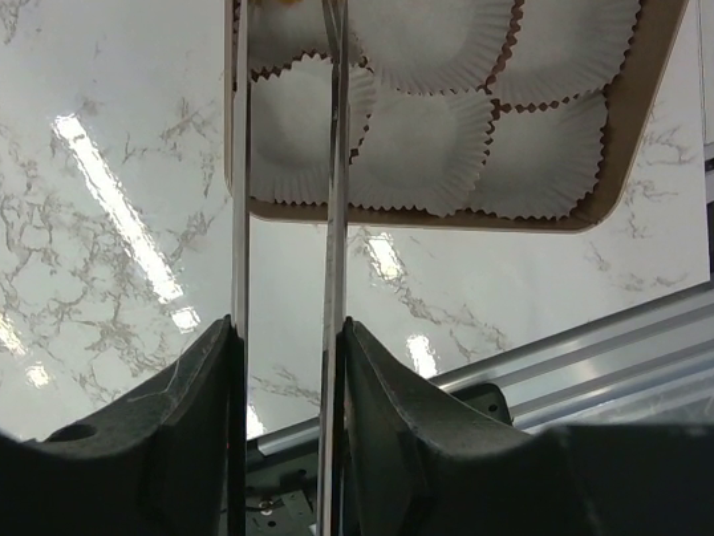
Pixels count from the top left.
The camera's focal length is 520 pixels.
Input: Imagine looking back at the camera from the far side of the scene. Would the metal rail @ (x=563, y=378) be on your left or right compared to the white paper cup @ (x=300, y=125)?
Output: left
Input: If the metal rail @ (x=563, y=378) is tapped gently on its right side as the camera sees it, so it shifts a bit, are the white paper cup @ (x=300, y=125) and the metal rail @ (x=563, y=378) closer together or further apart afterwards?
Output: closer together
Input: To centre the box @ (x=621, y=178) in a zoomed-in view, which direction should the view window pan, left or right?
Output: right
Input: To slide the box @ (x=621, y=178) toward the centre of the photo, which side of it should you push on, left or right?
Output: right
